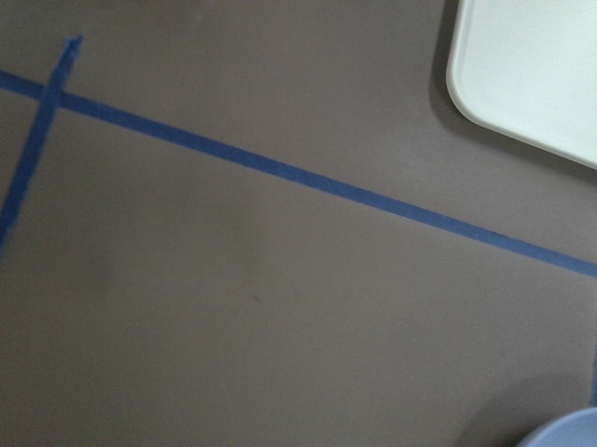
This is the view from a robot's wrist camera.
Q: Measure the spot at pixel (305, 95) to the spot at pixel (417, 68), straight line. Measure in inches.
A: 3in
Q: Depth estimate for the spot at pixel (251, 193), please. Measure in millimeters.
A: 276mm
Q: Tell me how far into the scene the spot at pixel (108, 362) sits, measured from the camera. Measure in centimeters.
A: 25cm
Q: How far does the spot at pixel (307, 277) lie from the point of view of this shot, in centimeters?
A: 28cm
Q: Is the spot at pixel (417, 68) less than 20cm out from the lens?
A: nope
